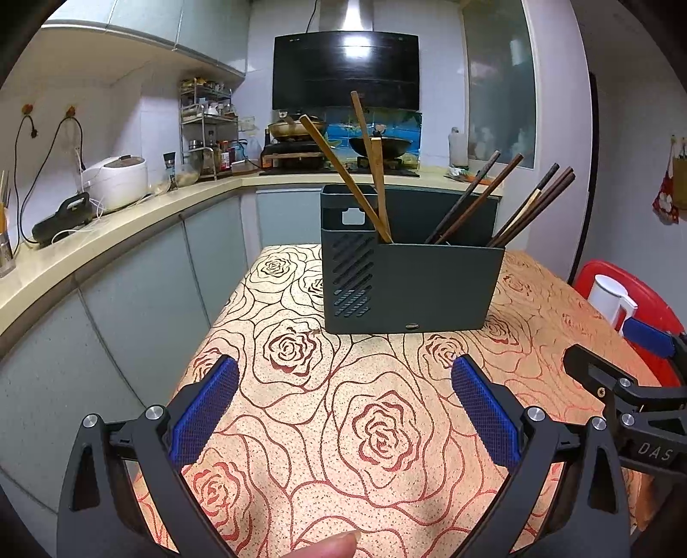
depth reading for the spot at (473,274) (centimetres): 27.2
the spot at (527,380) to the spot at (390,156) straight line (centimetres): 122.0
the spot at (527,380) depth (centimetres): 22.8
